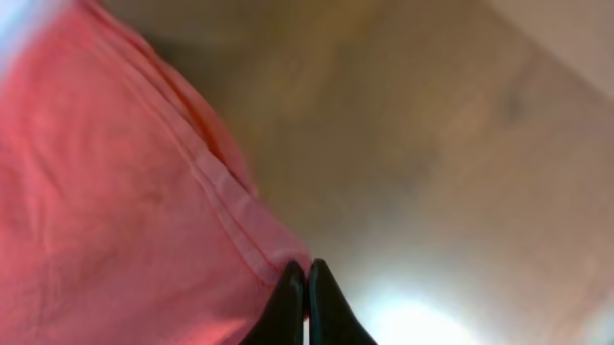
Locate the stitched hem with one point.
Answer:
(225, 205)

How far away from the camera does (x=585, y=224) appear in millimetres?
375

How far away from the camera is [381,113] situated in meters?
0.386

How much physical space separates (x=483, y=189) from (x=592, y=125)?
0.152 meters

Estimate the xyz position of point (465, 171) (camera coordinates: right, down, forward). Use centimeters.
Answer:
(19.9, 0.0, 38.2)

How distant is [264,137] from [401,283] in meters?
0.250

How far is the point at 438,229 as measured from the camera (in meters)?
0.384

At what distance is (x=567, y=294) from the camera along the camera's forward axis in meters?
0.377

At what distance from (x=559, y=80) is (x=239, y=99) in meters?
0.395

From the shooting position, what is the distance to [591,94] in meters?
0.375

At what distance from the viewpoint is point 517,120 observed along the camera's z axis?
379mm

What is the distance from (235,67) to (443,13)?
0.268 metres

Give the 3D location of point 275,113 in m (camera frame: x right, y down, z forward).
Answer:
(-0.036, -0.073, 0.392)

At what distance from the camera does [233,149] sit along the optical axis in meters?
0.390

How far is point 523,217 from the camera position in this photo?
37.9 centimetres
